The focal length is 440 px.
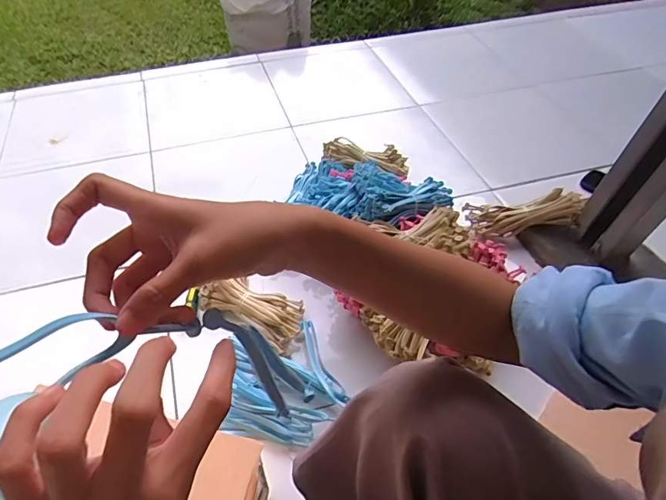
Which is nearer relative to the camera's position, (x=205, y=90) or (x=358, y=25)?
(x=205, y=90)

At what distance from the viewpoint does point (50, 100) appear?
1.20m

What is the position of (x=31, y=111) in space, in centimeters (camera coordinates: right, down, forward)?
(-84.2, -38.7, 116.7)

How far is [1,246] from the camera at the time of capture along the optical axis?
2.835 ft

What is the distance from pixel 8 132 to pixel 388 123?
3.419ft

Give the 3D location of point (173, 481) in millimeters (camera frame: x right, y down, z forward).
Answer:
(-67, 97, 180)

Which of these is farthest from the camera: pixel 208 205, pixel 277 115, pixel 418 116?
pixel 277 115

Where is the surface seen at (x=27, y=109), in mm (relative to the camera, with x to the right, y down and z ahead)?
(-859, -397, 1175)

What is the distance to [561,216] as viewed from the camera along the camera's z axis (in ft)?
2.99

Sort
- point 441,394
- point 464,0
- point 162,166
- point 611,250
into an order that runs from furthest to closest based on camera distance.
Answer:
point 464,0 > point 162,166 > point 611,250 > point 441,394

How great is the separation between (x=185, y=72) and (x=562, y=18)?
52.48 inches

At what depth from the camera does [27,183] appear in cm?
99.5

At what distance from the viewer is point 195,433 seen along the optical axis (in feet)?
0.61

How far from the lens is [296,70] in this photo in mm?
1605

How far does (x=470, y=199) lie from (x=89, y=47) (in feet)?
5.90

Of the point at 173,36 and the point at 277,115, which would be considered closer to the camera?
the point at 277,115

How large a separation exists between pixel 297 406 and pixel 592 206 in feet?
2.14

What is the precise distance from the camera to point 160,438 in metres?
0.23

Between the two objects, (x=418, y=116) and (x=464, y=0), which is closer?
(x=418, y=116)

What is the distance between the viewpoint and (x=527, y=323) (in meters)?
0.32

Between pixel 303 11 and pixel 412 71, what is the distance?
47.9cm

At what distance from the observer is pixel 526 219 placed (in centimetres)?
93.3

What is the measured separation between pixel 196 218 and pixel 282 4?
1600 mm
